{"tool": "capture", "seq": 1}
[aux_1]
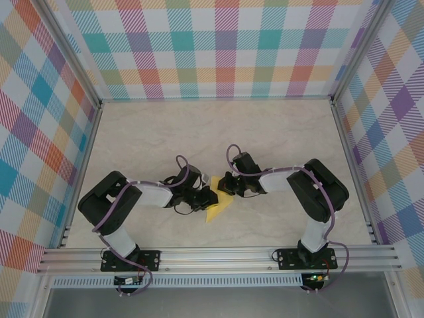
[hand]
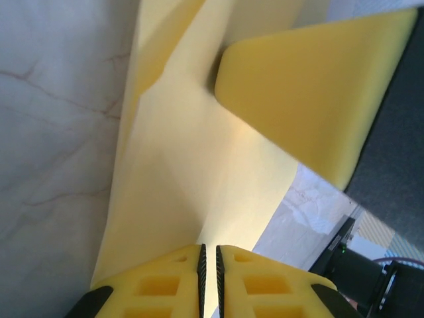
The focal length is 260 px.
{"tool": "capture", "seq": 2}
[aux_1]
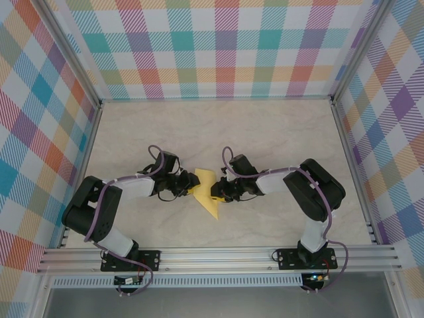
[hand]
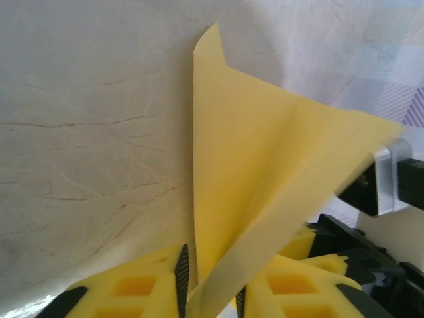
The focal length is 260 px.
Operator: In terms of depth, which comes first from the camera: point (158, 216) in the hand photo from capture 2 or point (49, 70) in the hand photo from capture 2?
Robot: Point (49, 70) in the hand photo from capture 2
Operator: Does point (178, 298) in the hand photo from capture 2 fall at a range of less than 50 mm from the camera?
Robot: No
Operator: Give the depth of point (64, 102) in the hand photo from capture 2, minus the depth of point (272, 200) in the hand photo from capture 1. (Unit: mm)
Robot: -67 mm
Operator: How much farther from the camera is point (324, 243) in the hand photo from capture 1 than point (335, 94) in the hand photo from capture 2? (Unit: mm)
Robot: 127 mm
